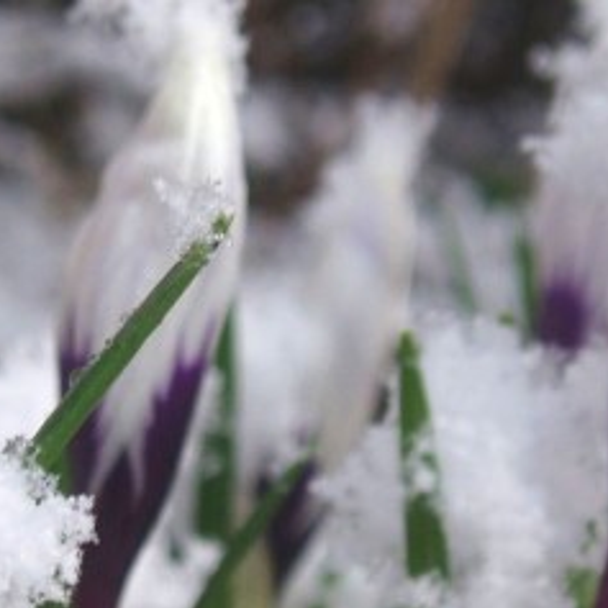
1. What's the depth of the white petal near x=160, y=227 in this frame? No need to be exact.
about 0.16 m
